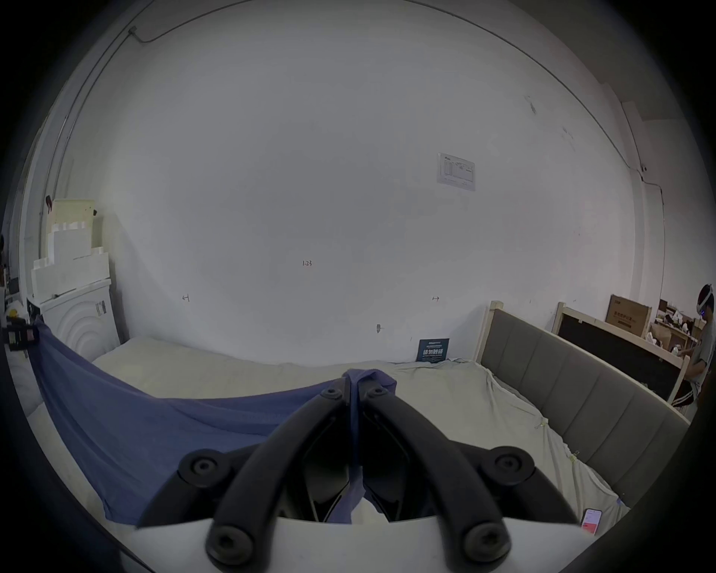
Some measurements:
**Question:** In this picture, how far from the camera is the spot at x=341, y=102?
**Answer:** 74.7 centimeters

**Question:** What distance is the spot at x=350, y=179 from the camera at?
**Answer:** 83.5 centimeters

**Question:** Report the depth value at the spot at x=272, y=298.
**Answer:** 89.9 centimeters

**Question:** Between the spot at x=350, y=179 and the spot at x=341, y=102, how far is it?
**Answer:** 41.7 centimeters

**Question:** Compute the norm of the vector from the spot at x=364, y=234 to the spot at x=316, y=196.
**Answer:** 26.1 centimeters

